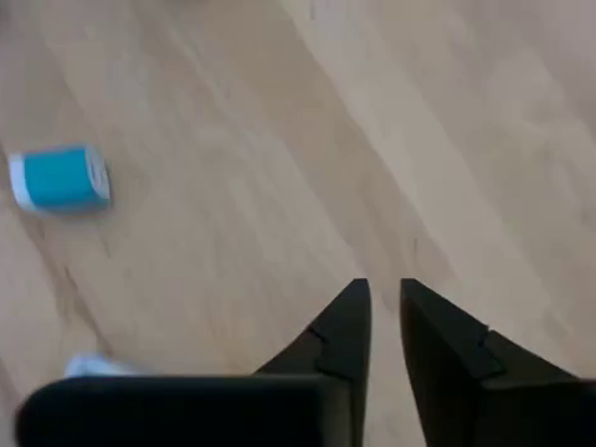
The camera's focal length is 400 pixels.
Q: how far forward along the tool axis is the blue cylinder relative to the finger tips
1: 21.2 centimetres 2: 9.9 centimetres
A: 2
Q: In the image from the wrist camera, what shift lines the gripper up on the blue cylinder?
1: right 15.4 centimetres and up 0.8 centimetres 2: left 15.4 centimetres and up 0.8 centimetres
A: 2
